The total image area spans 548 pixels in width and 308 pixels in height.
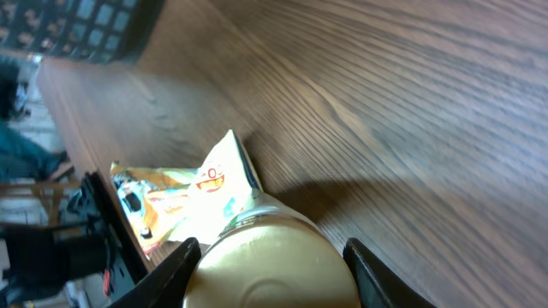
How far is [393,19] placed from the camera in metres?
0.240

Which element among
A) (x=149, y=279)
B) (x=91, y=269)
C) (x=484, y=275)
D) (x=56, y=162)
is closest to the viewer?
(x=149, y=279)

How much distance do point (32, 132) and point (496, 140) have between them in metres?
3.848

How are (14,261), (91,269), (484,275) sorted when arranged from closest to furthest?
(484,275) < (14,261) < (91,269)

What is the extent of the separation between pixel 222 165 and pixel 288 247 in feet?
0.670

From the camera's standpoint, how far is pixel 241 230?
8.0cm

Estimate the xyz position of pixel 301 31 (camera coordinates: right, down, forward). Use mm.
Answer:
(32, -127, 289)

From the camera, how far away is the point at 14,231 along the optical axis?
32.8 centimetres

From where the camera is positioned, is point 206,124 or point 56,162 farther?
point 56,162

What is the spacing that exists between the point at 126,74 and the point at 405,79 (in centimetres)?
44.1

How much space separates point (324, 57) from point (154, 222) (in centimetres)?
27.3

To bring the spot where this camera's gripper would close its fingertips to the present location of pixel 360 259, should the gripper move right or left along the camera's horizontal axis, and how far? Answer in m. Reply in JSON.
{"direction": "right", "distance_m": 0.026}

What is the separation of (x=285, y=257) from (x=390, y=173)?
0.188 m

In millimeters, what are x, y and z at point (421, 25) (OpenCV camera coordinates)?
(124, -105, 228)

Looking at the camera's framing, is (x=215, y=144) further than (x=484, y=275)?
Yes

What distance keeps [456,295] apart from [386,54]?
201mm

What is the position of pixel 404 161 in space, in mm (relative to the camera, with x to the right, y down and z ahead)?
(111, 7, 231)

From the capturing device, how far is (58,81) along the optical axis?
24.87 inches

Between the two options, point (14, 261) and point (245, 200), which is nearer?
point (245, 200)

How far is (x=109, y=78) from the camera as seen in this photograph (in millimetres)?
505

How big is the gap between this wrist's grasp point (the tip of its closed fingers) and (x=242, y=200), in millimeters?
173

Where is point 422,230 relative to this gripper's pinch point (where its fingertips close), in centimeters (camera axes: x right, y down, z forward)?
(12.2, 2.8, 12.7)

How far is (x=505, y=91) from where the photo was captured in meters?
0.196

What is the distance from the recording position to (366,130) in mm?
249

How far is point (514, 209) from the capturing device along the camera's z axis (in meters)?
0.192

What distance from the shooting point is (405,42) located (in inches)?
9.22

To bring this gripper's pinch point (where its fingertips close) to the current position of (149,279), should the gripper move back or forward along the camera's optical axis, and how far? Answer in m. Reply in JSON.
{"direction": "back", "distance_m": 0.029}
